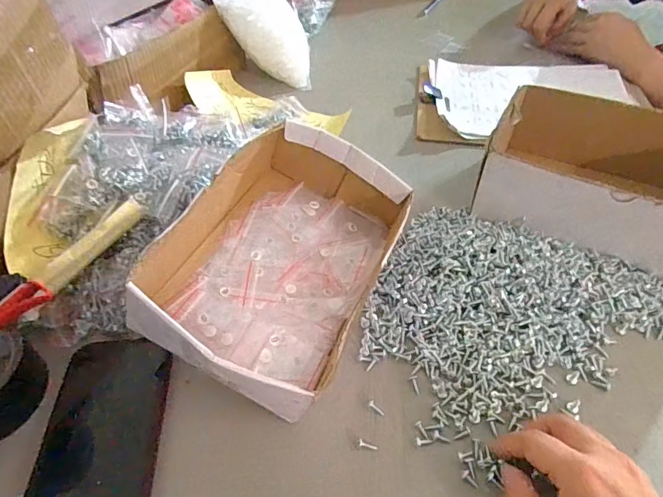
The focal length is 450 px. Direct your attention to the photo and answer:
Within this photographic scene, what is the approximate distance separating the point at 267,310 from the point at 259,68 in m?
0.50

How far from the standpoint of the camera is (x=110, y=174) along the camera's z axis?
1.511ft

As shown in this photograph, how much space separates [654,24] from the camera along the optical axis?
3.223ft

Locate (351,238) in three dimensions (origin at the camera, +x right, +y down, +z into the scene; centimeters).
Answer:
(2.0, -1.0, 45.9)

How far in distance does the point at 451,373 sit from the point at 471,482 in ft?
0.27

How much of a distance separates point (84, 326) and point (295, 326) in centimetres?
19.4

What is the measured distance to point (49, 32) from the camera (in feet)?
1.42

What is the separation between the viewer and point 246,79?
0.73m

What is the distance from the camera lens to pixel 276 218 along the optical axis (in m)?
0.46

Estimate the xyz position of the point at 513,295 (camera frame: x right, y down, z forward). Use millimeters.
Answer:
(161, 42, 401)

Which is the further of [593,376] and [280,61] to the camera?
[280,61]

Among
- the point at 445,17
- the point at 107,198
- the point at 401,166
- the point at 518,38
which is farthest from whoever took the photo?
the point at 445,17

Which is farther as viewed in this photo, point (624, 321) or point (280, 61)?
point (280, 61)

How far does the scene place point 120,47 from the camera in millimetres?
600

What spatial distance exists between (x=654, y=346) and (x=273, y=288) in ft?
1.11

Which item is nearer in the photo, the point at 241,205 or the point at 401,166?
the point at 241,205

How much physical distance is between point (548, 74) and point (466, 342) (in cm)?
56.2

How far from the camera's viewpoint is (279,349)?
364 mm

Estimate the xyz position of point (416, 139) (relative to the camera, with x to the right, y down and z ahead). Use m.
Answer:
(0.117, -0.150, 0.627)

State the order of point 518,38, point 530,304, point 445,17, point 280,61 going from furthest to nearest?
point 445,17 → point 518,38 → point 280,61 → point 530,304

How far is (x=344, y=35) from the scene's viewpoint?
3.010 feet

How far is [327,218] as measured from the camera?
471 millimetres

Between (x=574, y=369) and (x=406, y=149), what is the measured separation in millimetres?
349
